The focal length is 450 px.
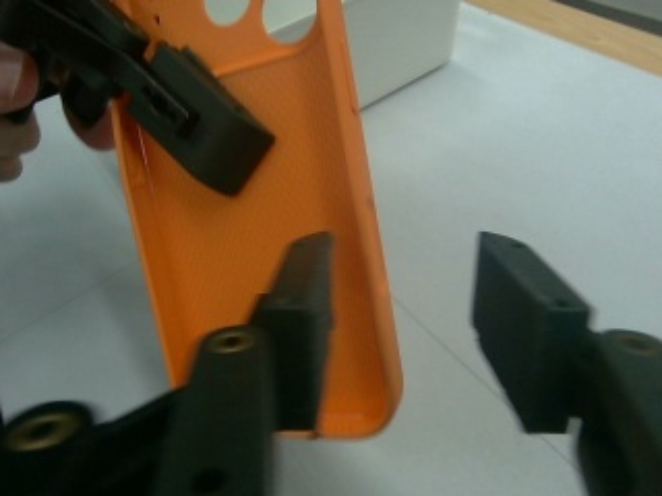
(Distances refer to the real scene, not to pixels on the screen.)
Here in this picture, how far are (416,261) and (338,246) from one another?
0.15 m

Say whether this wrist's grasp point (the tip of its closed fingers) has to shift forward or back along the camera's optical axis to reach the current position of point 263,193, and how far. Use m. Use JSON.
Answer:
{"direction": "forward", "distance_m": 0.026}

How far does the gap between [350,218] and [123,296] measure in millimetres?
211

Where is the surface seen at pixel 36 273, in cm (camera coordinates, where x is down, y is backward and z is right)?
(1.7, -31.0, -19.4)

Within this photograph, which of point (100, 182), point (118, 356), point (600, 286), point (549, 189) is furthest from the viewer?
point (100, 182)

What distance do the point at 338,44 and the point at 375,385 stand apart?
9.3 centimetres

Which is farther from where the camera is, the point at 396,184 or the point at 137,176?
the point at 396,184

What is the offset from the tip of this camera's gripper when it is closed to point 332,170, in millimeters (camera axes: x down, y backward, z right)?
(-28, -16, -17)

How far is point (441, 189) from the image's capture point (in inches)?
11.96

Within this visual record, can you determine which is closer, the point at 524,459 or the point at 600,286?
the point at 524,459

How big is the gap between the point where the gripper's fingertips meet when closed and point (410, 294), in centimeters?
14.9

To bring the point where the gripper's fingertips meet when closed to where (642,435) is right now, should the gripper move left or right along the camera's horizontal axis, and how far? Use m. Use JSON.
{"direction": "right", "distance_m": 0.019}

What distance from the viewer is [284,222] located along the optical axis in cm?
13.7

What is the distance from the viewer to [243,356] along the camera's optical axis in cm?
6.2

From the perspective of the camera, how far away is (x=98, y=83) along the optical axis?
0.13 metres

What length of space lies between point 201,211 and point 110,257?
7.66 inches

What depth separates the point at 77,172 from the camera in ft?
1.22

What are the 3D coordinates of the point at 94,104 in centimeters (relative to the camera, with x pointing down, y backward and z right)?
(-4.5, -14.4, -7.3)

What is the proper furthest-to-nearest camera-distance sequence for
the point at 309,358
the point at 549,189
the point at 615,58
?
1. the point at 615,58
2. the point at 549,189
3. the point at 309,358

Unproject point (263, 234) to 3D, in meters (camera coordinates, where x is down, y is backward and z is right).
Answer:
(-0.004, -0.141, -0.020)

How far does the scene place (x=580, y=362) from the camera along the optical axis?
6.8 centimetres

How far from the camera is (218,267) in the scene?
5.88 inches

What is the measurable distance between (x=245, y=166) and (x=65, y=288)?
228mm

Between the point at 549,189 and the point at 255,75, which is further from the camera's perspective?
the point at 549,189

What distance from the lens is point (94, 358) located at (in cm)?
26.3

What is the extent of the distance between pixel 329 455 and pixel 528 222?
181 millimetres

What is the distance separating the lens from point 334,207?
13.0 cm
